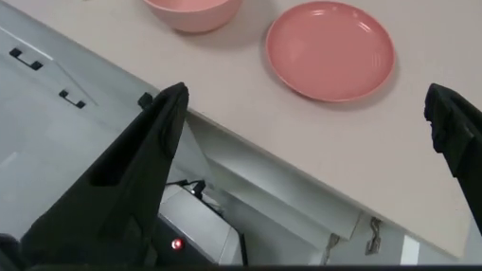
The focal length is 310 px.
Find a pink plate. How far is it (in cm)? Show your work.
Position in the image: (330, 47)
Edges: (267, 51), (393, 51)
Size in pixels = 393 - 267 = 126 px
Physical size ≈ 16.6 cm
Depth = focal length * physical size / size in pixels = 310 * 16.6 / 126 = 40.8 cm
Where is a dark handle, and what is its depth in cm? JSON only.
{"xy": [16, 52], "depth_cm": 87.3}
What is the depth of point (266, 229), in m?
1.021
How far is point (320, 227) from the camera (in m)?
0.892
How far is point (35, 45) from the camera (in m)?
0.721
